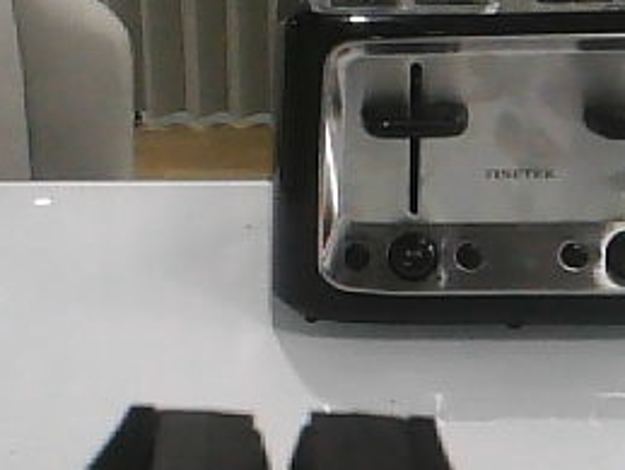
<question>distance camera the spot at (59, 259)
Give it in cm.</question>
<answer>76.5 cm</answer>
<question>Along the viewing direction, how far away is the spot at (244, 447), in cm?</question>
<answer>10.9 cm</answer>
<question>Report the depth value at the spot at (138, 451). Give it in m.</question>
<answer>0.106 m</answer>
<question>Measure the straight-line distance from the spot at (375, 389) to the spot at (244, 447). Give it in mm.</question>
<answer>484 mm</answer>
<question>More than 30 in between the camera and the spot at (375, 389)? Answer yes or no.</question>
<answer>no</answer>
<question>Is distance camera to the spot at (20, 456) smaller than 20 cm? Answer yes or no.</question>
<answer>no</answer>
